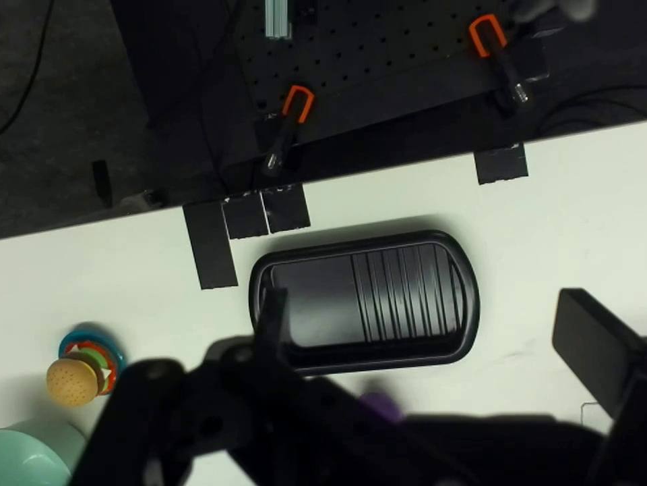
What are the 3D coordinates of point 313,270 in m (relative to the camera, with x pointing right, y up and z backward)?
(-0.011, -0.032, -0.580)

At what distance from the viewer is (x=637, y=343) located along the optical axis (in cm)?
12.4

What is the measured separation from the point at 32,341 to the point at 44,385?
0.224 feet

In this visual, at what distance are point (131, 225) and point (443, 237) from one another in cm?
38.4

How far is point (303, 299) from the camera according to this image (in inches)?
23.34

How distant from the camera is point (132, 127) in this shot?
1474mm

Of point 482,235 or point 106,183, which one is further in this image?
point 106,183

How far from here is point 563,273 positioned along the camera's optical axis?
53.0cm

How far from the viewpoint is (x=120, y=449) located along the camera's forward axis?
0.09 m

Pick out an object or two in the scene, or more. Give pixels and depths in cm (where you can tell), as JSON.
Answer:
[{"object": "black ribbed tray", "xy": [368, 303], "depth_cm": 57.7}, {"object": "glass door", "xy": [591, 411]}]

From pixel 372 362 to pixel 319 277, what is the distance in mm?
115

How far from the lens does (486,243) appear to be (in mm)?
538

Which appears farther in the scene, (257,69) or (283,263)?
(283,263)

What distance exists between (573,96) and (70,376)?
1.16 m

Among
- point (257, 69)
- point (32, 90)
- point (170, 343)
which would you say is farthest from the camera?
point (32, 90)

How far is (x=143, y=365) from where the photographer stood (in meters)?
0.11

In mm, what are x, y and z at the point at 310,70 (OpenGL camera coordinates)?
(-14, 183, -525)

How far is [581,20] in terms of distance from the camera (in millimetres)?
468
